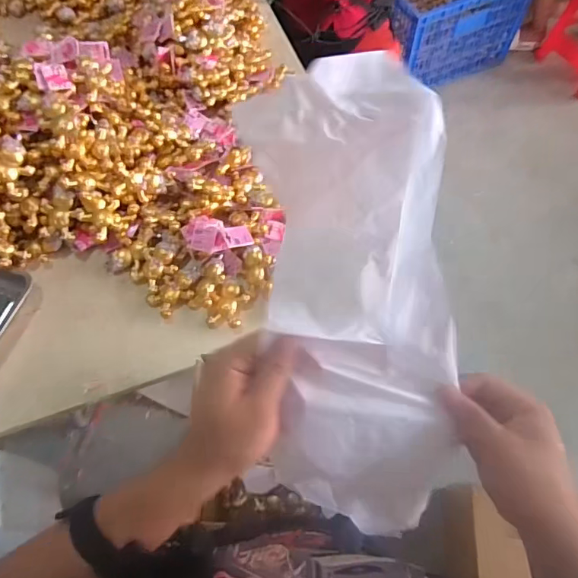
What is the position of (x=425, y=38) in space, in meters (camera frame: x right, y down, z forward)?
(0.547, -1.004, 1.898)

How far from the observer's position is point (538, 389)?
5.923 ft

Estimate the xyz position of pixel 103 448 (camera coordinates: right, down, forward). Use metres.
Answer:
(-0.601, 0.515, 1.530)

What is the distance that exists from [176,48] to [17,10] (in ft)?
1.844

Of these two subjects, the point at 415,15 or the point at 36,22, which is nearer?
the point at 36,22

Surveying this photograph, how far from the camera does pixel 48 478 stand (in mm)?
990

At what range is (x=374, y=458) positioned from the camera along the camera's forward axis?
1.256ft

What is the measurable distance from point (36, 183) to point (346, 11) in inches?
41.22

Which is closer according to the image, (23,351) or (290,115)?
(290,115)

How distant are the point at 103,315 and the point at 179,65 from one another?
0.619m

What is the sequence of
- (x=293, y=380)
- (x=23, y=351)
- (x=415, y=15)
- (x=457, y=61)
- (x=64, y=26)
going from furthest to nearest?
(x=457, y=61) > (x=415, y=15) > (x=64, y=26) > (x=23, y=351) > (x=293, y=380)

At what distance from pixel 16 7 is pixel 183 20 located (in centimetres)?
54.5

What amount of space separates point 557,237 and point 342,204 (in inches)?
73.67

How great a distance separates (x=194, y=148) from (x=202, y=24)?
0.333 m

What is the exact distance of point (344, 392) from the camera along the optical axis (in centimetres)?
37.0

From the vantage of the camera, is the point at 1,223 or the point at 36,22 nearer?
the point at 1,223

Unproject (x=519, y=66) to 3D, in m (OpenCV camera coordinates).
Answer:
(1.092, -1.056, 2.248)

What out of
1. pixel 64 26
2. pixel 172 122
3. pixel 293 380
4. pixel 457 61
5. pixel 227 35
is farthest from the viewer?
pixel 457 61

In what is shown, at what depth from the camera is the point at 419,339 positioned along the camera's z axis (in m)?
0.365

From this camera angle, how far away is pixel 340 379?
0.368 metres

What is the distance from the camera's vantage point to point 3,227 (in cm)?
93.0

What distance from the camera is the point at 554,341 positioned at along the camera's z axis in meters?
1.902

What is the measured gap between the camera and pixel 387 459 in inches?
15.43
